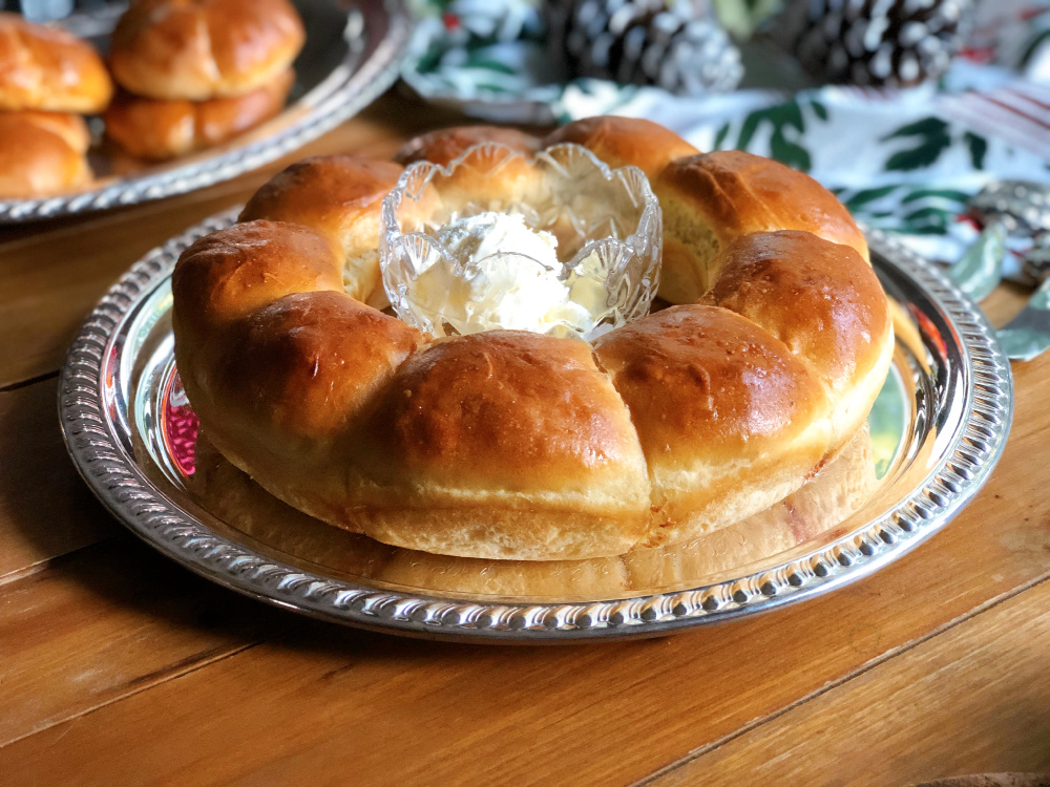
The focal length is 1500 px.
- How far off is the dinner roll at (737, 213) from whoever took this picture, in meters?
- 0.583 meters.
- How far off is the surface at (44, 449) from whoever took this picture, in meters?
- 0.580 meters.
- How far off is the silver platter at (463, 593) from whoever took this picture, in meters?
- 0.486 meters.
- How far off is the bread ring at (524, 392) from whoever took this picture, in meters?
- 0.485 meters.
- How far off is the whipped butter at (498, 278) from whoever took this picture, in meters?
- 0.549 meters.
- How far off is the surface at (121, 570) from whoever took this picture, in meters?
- 0.525 meters.
